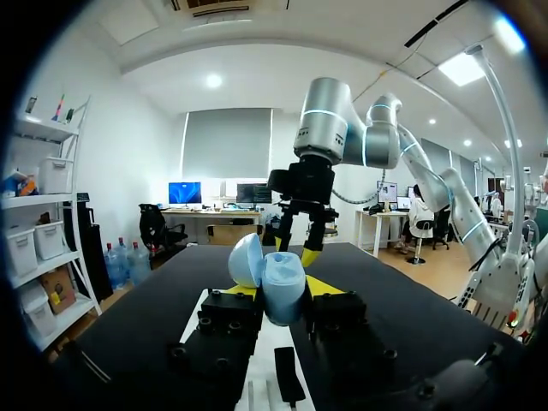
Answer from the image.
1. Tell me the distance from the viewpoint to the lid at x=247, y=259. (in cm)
9 cm
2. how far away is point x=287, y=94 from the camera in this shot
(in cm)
237 cm
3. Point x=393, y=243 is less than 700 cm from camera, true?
yes
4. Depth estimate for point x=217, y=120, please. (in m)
2.80 m
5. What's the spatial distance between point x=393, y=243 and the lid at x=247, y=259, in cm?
354 cm
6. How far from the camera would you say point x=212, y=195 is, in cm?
291 cm
